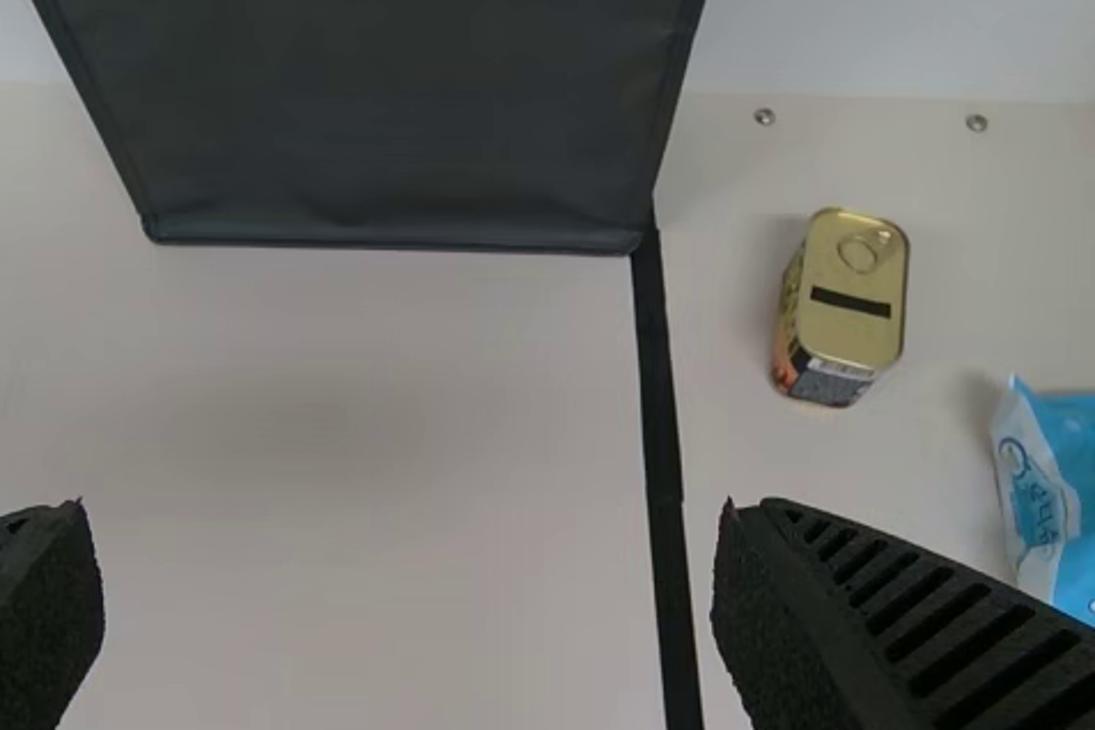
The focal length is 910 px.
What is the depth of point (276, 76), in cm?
42.8
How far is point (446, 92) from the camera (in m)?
0.435
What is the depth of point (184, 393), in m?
0.493
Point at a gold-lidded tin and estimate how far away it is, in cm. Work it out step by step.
Position in the image: (841, 315)
Edges: (829, 405), (857, 212)
Apparent span = sqrt((857 - 829)^2 + (405 - 212)^2) = 195 px
True span ≈ 10.9 cm
Depth = focal length * true span / apparent span = 910 * 10.9 / 195 = 50.9 cm
